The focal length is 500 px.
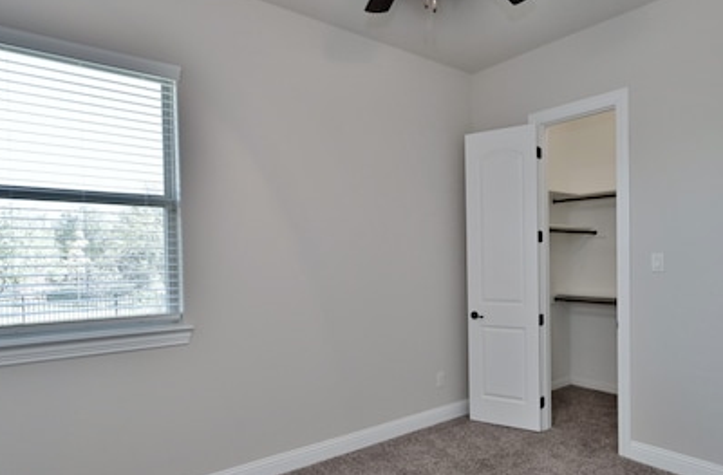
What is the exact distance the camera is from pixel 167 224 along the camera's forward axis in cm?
274

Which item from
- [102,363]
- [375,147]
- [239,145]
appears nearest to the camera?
[102,363]

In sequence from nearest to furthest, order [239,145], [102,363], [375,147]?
1. [102,363]
2. [239,145]
3. [375,147]

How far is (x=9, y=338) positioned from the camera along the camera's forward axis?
7.57 feet

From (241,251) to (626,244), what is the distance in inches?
93.6

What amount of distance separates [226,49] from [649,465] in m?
3.51

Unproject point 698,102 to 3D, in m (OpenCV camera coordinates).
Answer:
(1.93, -0.77, 2.72)

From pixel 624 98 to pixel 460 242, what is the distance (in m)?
1.57

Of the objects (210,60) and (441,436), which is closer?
(210,60)

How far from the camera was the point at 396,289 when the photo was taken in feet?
11.8

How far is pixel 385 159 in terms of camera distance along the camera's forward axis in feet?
11.8

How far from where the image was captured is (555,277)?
474 centimetres

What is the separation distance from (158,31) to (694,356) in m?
3.46

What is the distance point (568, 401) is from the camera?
4086 mm

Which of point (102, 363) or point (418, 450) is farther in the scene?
point (418, 450)

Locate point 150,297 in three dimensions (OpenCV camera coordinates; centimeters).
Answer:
(-108, 32, 267)

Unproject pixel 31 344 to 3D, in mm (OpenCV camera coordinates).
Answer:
(-1455, 485, 2332)

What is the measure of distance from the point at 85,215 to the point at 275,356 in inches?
49.5

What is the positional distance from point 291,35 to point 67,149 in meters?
1.45

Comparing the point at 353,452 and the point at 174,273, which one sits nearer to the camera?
the point at 174,273

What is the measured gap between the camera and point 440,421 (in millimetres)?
3738

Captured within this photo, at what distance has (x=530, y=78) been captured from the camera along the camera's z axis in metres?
3.68

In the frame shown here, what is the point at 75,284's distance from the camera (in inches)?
97.5
